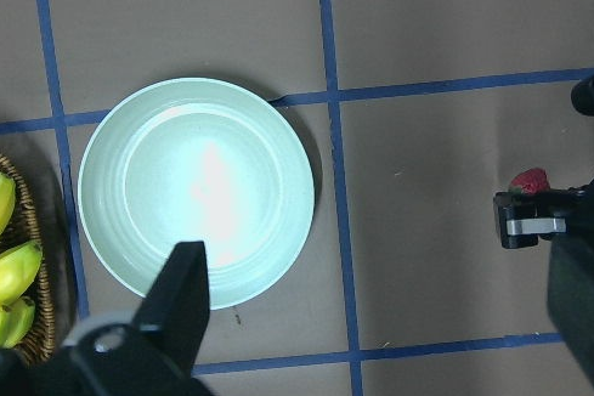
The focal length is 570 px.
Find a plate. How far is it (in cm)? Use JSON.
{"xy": [193, 159], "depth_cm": 49.0}
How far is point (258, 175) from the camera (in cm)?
49.1
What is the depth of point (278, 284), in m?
0.507
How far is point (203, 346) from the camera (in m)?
0.513
